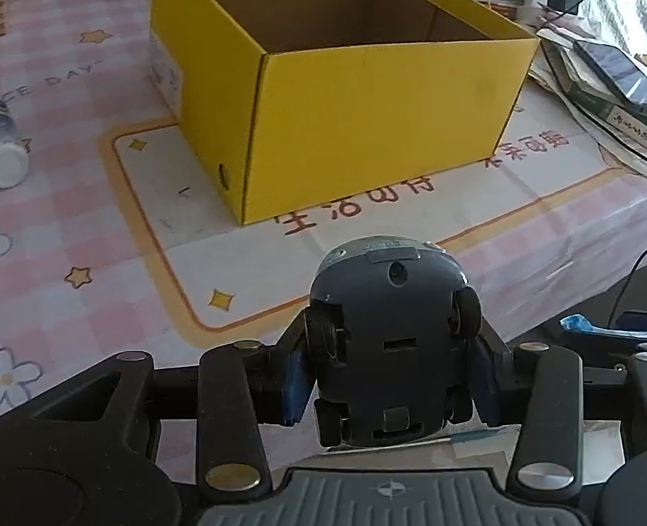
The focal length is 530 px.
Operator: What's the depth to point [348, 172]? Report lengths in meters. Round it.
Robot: 0.35 m
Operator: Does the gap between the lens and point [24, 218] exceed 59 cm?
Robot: no
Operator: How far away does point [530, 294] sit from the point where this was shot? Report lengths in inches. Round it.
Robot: 17 in
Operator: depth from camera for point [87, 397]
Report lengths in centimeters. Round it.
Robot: 9 cm
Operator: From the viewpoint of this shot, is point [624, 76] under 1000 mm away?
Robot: yes
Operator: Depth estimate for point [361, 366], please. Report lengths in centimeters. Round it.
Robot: 13 cm
